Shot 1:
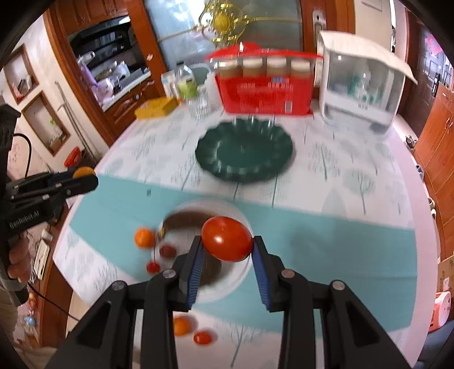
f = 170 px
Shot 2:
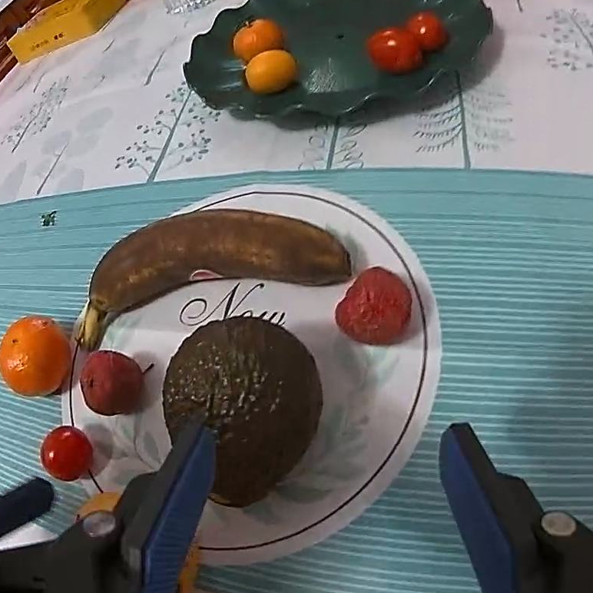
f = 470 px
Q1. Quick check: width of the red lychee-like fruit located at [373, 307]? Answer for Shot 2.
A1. Around 3.0 centimeters, I'd say.

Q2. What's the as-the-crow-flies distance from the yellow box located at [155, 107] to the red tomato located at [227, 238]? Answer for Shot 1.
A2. Somewhere around 70.4 centimeters.

